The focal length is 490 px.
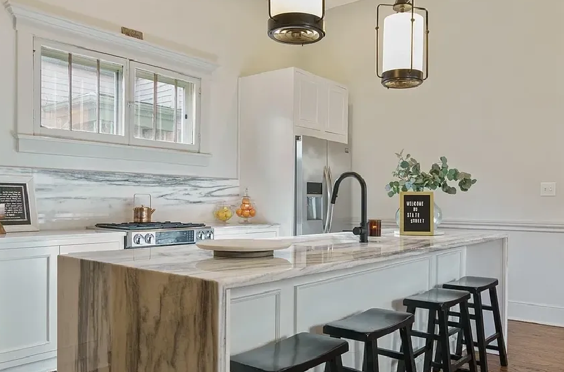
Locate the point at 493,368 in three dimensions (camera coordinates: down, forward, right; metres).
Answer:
(1.18, 3.07, 1.37)

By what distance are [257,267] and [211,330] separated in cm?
27

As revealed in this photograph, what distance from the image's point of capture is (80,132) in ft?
12.9

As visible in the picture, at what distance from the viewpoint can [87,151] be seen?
3.96m

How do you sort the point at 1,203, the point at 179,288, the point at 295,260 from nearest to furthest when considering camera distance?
the point at 179,288 < the point at 295,260 < the point at 1,203

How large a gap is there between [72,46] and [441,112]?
3.35 meters

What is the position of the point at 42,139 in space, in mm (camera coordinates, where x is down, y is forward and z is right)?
(-332, 3694, -1675)

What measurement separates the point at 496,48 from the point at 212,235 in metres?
3.15

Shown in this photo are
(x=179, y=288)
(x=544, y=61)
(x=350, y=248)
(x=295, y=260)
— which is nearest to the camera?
(x=179, y=288)

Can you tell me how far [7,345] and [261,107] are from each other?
9.40 feet

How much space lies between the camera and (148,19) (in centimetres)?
439

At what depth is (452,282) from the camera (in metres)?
2.96

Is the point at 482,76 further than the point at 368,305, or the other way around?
the point at 482,76

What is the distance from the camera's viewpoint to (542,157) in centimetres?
419

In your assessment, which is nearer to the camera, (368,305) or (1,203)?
(368,305)

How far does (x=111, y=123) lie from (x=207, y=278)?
10.2 feet

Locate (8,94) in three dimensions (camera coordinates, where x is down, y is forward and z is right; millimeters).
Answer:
(-632, 3577, -1846)

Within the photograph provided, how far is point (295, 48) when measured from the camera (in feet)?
19.6

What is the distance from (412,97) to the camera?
5.05 meters

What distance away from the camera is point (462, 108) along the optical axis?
4704mm

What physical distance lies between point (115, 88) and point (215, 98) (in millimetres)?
1007

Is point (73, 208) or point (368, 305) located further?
point (73, 208)

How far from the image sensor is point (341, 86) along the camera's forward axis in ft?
17.5
